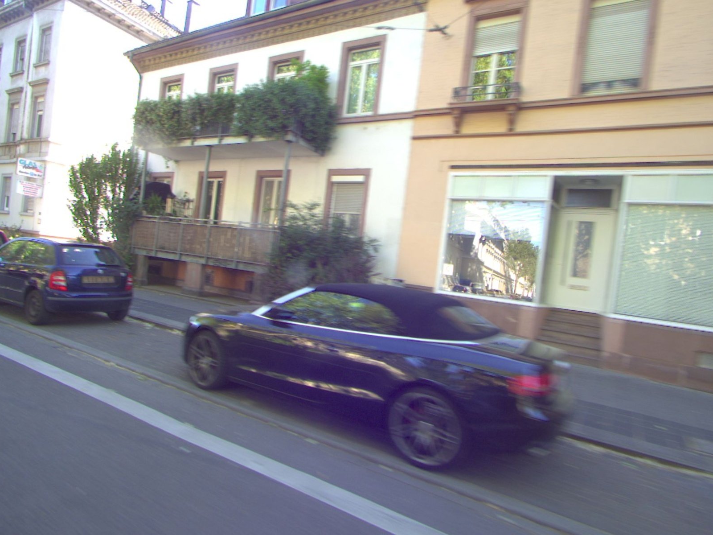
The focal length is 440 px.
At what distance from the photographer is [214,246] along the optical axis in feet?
39.6

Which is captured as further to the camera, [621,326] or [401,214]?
[401,214]

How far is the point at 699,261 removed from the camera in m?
7.90

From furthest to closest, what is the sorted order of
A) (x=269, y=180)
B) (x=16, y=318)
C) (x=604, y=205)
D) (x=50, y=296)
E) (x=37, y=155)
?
(x=37, y=155)
(x=269, y=180)
(x=604, y=205)
(x=16, y=318)
(x=50, y=296)

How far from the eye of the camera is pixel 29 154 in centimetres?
2103

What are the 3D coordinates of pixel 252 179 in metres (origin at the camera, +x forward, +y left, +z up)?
(13.50, 3.19, 2.61)

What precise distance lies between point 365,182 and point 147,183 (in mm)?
7547

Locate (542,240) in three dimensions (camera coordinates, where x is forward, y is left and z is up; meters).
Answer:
(9.33, -3.89, 0.55)

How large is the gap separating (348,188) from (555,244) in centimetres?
526

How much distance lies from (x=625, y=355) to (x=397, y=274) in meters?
4.97

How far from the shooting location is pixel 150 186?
1450 cm

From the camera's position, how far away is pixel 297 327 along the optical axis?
4.45 metres

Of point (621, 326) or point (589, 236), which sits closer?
point (621, 326)

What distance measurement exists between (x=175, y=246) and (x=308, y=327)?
391 inches

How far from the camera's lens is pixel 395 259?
35.6ft

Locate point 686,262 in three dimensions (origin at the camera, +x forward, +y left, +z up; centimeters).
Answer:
(801, -592, 9)

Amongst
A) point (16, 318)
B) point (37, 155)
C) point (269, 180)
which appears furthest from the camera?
point (37, 155)

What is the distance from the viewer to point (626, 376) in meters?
8.05

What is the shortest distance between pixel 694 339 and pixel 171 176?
15.3 metres

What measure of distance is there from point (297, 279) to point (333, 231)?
4.48 ft

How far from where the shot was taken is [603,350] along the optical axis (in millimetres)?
8592

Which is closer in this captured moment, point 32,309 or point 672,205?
point 32,309

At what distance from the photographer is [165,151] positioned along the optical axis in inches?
548
